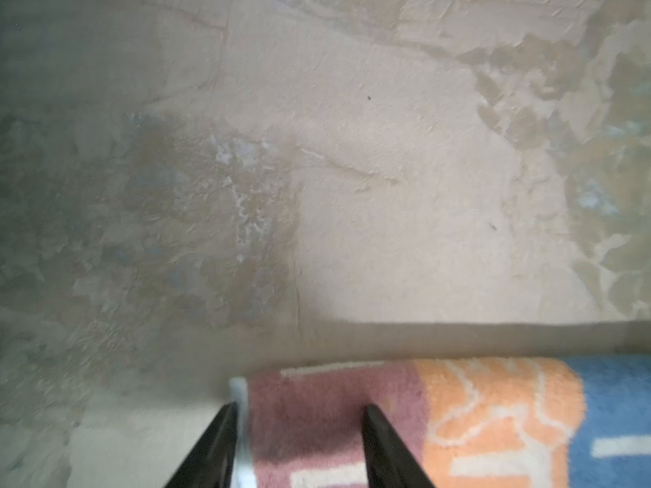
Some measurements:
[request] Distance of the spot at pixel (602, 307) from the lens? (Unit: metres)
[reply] 0.139
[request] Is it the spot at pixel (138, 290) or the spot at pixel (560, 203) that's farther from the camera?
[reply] spot at pixel (560, 203)
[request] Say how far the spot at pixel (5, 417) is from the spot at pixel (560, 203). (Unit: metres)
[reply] 0.249
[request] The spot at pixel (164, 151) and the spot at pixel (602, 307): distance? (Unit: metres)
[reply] 0.206
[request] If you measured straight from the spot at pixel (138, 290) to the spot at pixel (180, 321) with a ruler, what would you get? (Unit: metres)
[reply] 0.020
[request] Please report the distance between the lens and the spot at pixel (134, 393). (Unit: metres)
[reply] 0.105
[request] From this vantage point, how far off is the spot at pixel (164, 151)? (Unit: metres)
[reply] 0.107
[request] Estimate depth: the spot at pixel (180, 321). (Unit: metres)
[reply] 0.108
